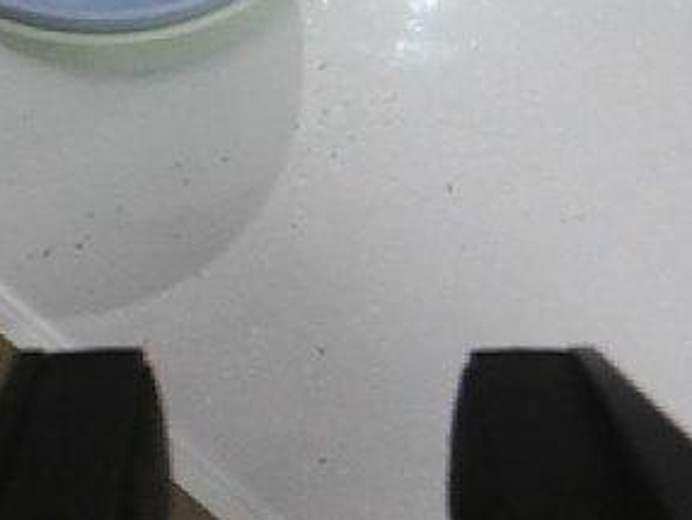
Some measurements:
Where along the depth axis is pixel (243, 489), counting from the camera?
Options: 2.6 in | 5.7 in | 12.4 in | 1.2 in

12.4 in

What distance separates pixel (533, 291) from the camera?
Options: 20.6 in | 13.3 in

13.3 in

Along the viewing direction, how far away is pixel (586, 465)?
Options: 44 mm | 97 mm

97 mm

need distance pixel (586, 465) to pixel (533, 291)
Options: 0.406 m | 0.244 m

0.244 m

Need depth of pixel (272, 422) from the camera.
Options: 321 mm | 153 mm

321 mm

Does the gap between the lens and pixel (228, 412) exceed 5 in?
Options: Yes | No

Yes

